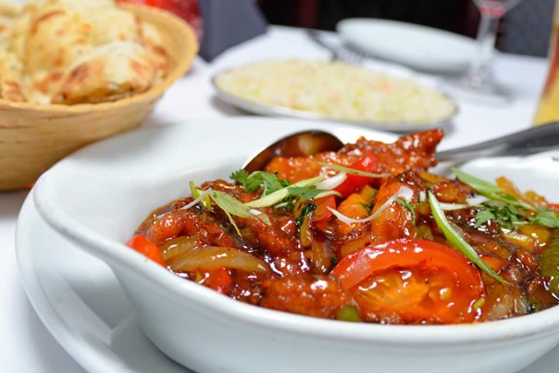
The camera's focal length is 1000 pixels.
* **distance between the white oval plate at pixel column 322, row 118 and the plate of rice at pixel column 335, row 94:** 80 mm
